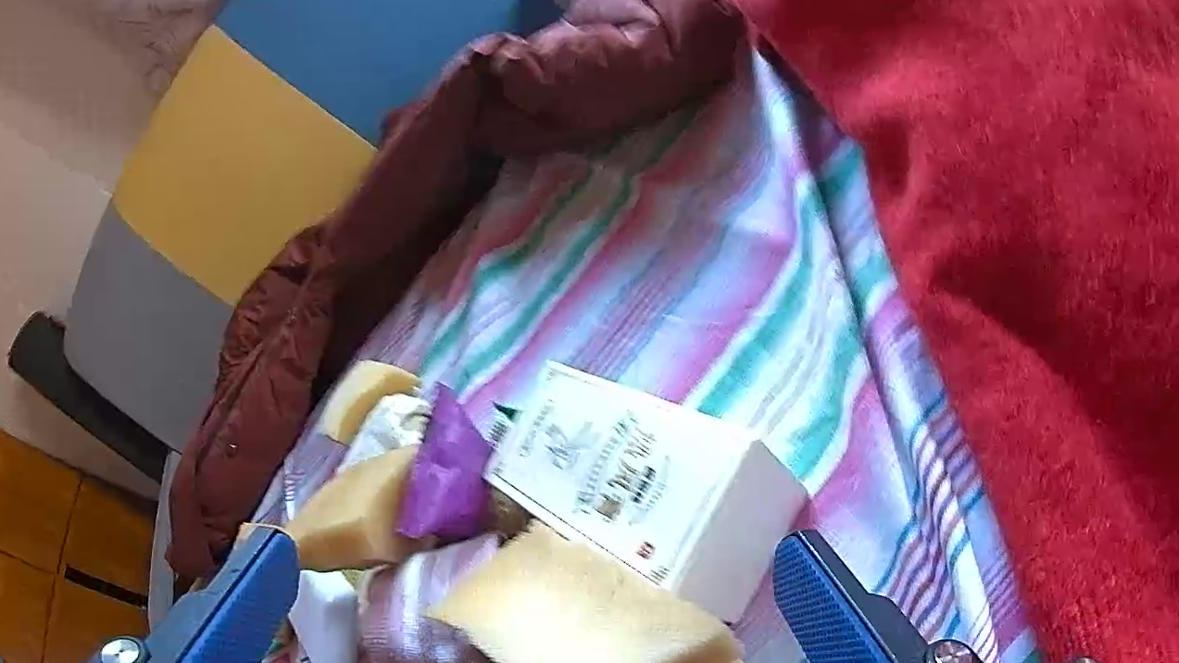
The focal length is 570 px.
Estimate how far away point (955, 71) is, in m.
0.122
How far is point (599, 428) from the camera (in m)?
0.181
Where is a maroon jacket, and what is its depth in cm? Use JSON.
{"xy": [647, 38], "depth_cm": 25.2}
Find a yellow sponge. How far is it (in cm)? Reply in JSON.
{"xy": [621, 661], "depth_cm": 11.2}
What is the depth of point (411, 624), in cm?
18.6
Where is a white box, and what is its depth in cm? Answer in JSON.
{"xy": [673, 490], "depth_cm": 15.0}
